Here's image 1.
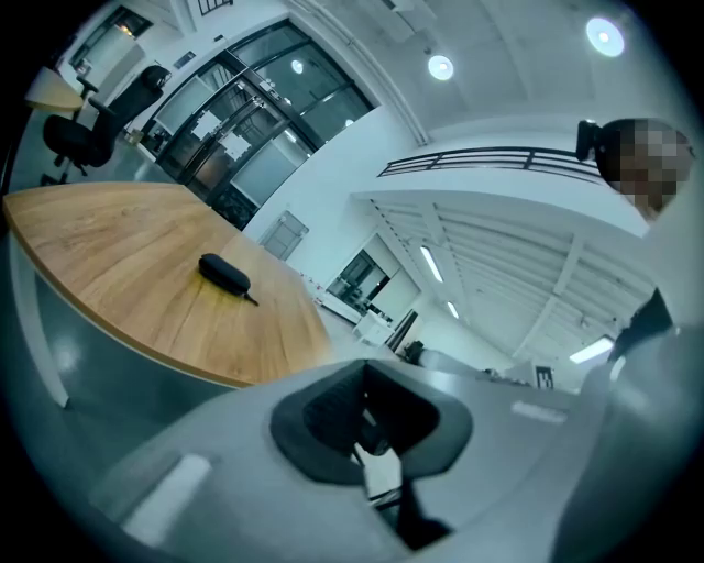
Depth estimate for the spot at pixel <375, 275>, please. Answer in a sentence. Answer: Its depth is about 4.55 meters.
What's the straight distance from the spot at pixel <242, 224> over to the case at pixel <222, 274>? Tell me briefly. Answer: Roughly 2.92 meters.
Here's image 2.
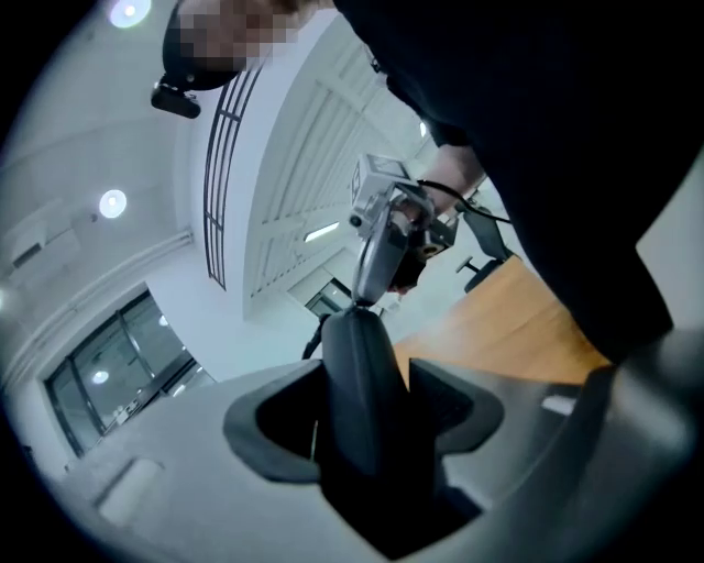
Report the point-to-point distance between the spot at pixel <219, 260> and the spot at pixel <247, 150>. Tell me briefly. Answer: Close to 1.88 meters.
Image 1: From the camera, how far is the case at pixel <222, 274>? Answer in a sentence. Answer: The camera is 0.35 meters from the case at pixel <222, 274>.
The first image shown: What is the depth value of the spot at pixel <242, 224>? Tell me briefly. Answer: Somewhere near 2.50 meters.
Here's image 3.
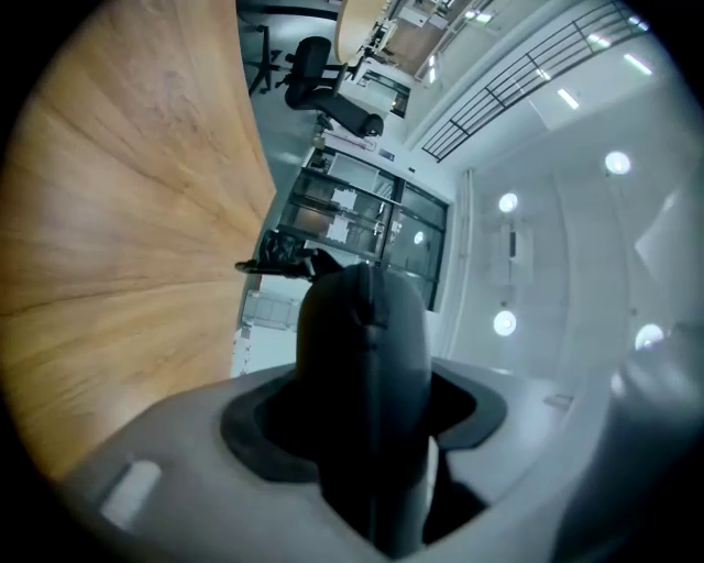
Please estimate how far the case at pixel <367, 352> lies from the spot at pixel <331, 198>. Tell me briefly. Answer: Close to 3.72 meters.
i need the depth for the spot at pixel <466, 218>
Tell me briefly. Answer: Roughly 3.71 meters from the viewpoint.
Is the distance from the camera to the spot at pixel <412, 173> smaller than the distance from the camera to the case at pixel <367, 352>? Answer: no
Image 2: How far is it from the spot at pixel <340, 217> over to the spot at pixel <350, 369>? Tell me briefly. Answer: Best guess: 3.85 meters.
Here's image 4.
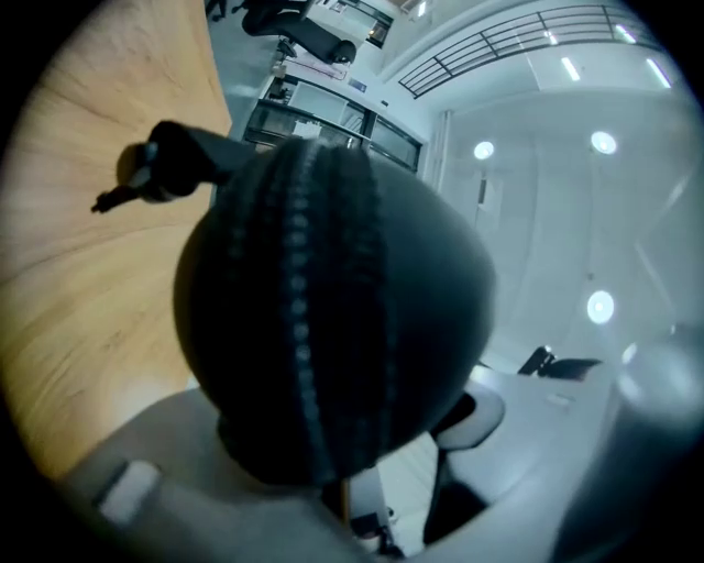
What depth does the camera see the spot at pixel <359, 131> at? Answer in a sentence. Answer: The depth is 2.87 meters.
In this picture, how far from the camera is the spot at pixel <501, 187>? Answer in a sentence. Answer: The spot at pixel <501, 187> sits about 2.56 meters away.
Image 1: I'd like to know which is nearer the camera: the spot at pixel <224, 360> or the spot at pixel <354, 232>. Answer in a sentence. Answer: The closer one is the spot at pixel <224, 360>.
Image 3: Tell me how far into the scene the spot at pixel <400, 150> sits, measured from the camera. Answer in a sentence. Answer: I'd say 3.46 meters.
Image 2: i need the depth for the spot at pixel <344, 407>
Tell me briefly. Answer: Estimated at 0.08 meters.
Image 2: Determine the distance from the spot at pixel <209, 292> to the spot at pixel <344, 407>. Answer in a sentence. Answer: That's roughly 3.58 meters.
